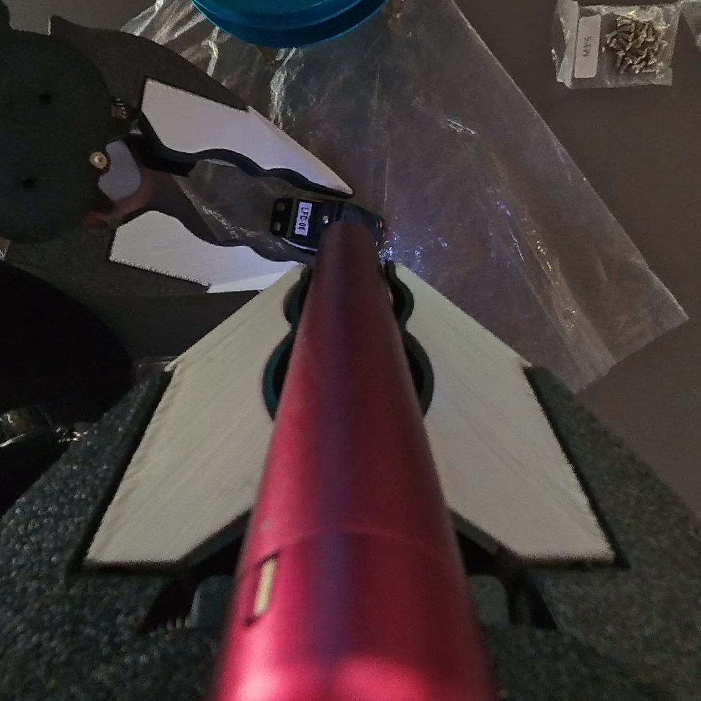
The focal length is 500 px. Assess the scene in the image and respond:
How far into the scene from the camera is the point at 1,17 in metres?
0.11

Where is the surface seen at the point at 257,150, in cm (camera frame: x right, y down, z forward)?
(-4.0, -8.7, 21.0)

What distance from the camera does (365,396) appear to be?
6.9 centimetres

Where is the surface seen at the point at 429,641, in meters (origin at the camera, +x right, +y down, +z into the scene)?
(0.007, 0.024, 0.044)

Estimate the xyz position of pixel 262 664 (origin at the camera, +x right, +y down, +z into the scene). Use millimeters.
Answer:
(-7, 25, 42)

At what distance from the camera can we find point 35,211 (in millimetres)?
176

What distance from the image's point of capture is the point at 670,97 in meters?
0.24

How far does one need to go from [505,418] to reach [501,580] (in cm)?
2.7

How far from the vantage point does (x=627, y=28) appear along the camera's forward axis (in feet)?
0.78

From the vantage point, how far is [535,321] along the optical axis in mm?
261

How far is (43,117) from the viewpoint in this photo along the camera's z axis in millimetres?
170

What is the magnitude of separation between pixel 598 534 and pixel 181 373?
0.07 meters

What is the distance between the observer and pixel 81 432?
0.28 meters

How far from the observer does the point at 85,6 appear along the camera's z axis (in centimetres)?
27.6
